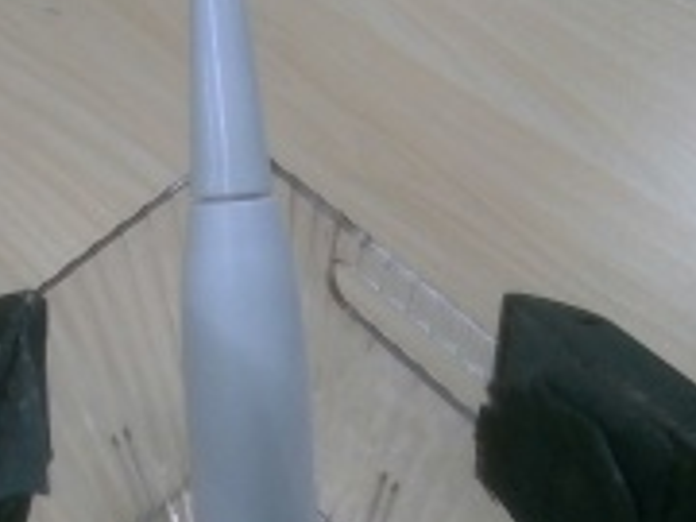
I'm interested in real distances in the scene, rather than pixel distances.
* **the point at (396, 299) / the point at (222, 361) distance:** 3.5 centimeters
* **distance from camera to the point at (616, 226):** 31.2 centimeters
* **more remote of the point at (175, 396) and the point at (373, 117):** the point at (373, 117)
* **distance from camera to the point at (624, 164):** 33.1 centimeters
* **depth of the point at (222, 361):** 13.9 centimeters
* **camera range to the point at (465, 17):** 37.9 centimeters
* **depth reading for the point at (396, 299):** 15.6 centimeters
